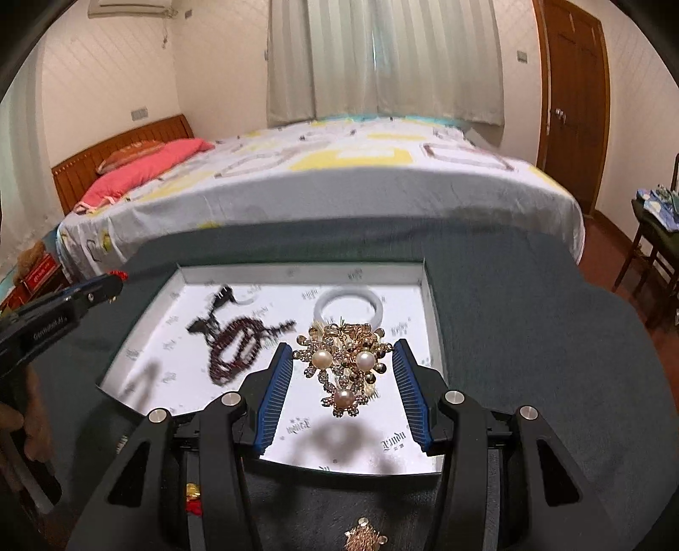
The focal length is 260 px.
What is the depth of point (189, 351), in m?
0.24
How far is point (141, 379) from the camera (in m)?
0.20
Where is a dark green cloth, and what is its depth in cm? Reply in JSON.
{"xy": [529, 333], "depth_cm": 21.6}
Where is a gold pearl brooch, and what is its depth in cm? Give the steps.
Location: (352, 351)
Opposite edges: (318, 380), (381, 342)
Span in the image = √((381 − 318)² + (380 − 342)²) = 74 px
Physical span ≈ 3.6 cm
Depth = focal length × physical span ÷ span in the image = 260 × 3.6 ÷ 74 = 12.6 cm
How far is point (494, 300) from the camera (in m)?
0.26
